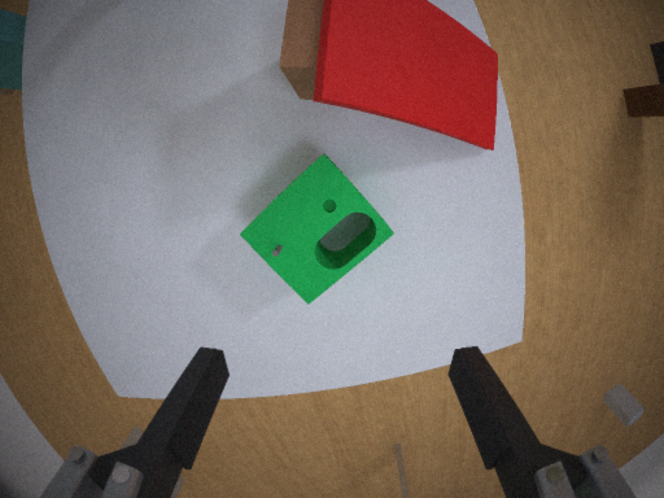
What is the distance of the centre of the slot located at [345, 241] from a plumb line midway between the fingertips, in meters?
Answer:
0.004
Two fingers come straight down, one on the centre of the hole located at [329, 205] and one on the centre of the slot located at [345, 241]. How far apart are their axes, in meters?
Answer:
0.031
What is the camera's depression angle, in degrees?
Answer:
74
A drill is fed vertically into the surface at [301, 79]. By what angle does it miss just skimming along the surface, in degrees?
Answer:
0
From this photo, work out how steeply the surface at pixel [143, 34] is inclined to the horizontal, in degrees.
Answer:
0
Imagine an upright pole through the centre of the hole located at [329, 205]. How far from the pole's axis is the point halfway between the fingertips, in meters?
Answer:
0.031
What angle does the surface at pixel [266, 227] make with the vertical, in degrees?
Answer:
90
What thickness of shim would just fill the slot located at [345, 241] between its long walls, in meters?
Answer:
0.030
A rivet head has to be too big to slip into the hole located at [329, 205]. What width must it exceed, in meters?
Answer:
0.010
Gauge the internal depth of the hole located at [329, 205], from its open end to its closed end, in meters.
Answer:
0.007
